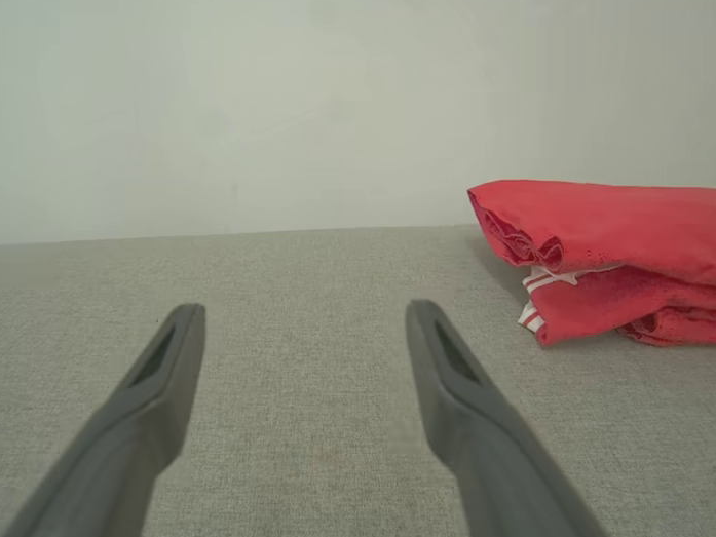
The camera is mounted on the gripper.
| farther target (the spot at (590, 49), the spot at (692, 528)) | the spot at (590, 49) |
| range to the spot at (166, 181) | 634 millimetres |
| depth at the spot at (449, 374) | 90 millimetres |
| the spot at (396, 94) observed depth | 604 millimetres |
